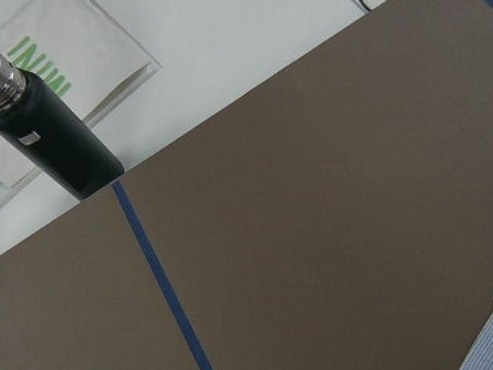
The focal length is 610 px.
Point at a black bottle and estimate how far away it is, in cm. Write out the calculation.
Position in the image: (22, 109)
Opposite edges: (15, 145), (60, 100)
Size in pixels = √((60 − 15)² + (145 − 100)²) = 64 px
True size ≈ 6.6 cm
Depth = focal length × true size / size in pixels = 610 × 6.6 / 64 = 62.9 cm
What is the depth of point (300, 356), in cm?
49.6
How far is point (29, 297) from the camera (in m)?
0.605
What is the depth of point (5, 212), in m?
0.801
